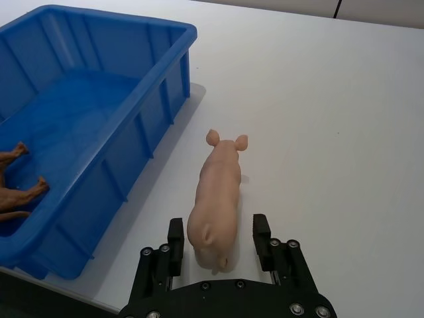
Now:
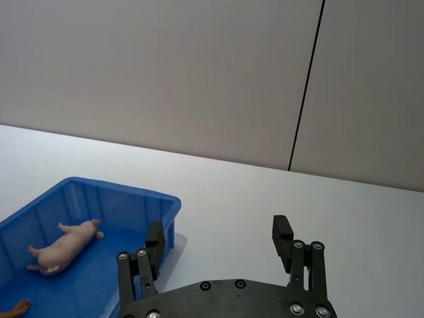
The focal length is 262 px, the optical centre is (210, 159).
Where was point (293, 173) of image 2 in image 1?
[340, 20]
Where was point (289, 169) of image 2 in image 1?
[335, 16]
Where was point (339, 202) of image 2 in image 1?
[400, 53]
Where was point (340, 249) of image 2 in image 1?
[399, 102]
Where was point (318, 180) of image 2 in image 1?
[373, 29]
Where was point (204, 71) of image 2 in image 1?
out of view
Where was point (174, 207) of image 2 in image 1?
[187, 35]
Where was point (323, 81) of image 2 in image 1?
out of view
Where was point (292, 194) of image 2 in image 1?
[338, 44]
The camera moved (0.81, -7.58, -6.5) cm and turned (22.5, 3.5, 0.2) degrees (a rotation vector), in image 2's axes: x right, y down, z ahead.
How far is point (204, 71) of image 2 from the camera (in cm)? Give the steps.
Match in image 1: out of view, so can't triangulate
Depth: about 52.5 cm
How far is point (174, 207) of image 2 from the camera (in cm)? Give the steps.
Match in image 1: (187, 35)
Lens distortion: small
Corrected for the turn = (187, 35) rotated by (-22.5, -3.5, -0.2) degrees = (173, 146)
Shift in y = 146 - 207 = -61 px
Pixels from centre = 146 - 159 = -13 px
Depth = (focal length * move down - pixels from centre * move ahead) / shift = (262 * (-7.58) - (-13) * (-6.5)) / (-61) = (-1985.96 - 84.5) / (-61) = -2070.46 / (-61) = 33.9 cm
